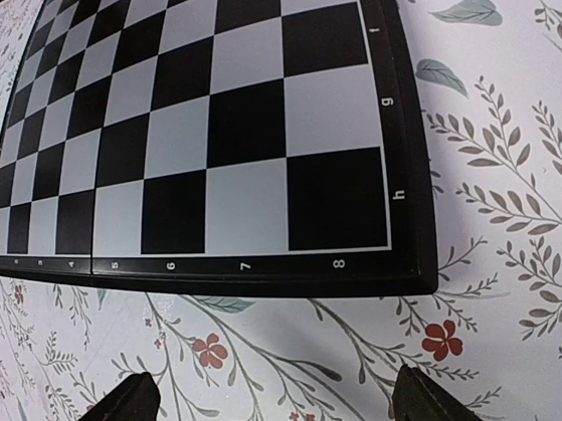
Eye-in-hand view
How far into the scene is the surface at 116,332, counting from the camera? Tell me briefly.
Around 14.9 cm.
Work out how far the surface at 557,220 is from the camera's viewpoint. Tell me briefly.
It's roughly 9.5 cm from the lens.
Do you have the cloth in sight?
yes
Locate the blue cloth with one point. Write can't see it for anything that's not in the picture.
can't see it
